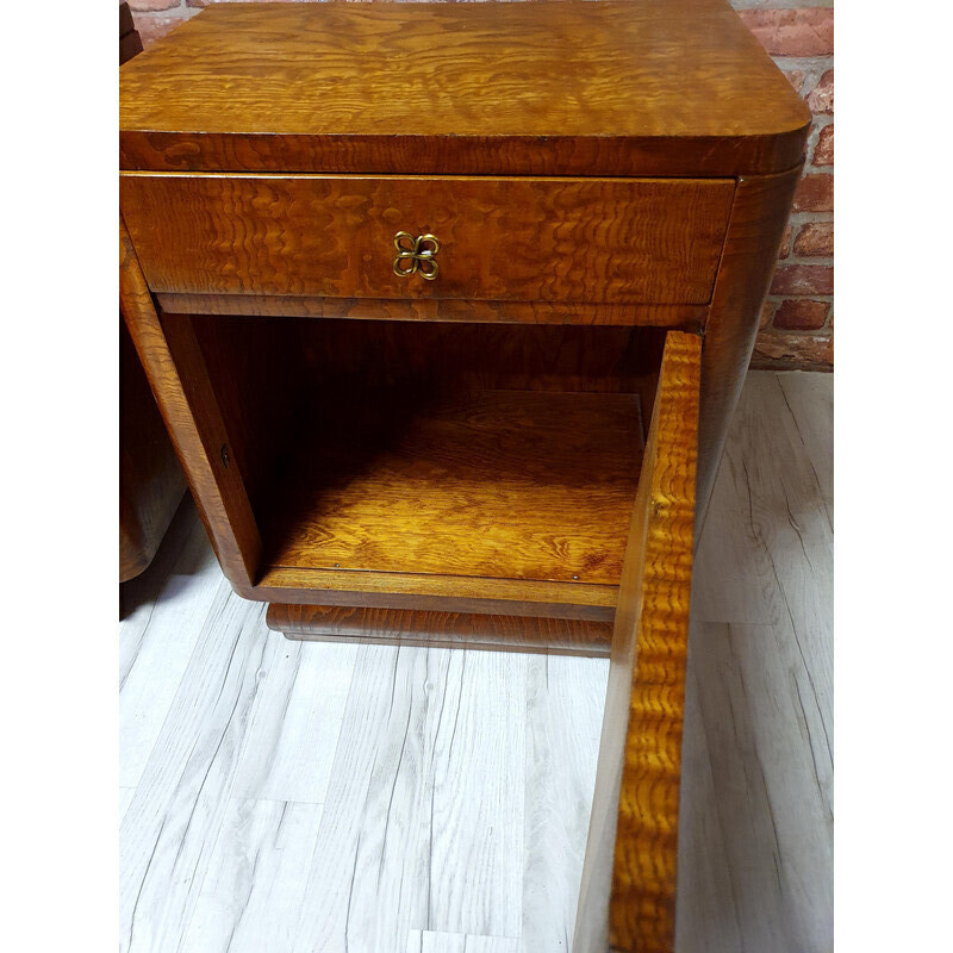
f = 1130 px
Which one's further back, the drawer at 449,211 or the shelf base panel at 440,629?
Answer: the shelf base panel
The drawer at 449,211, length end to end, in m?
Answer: 0.418 metres
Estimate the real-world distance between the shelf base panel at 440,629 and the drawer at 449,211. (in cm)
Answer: 43.3 centimetres
